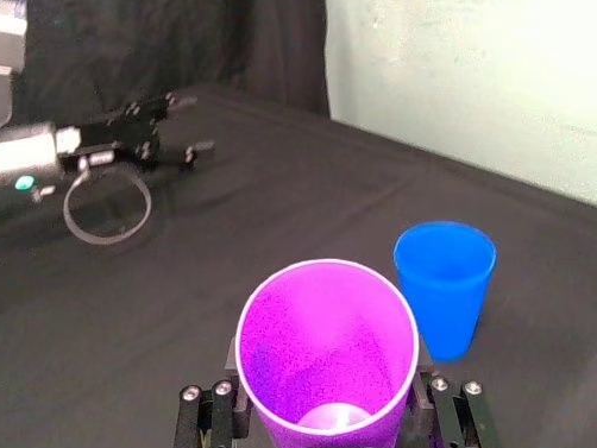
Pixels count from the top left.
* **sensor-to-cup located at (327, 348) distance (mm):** 192
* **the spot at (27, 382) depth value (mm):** 364
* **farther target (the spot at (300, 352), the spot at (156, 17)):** spot at (156, 17)
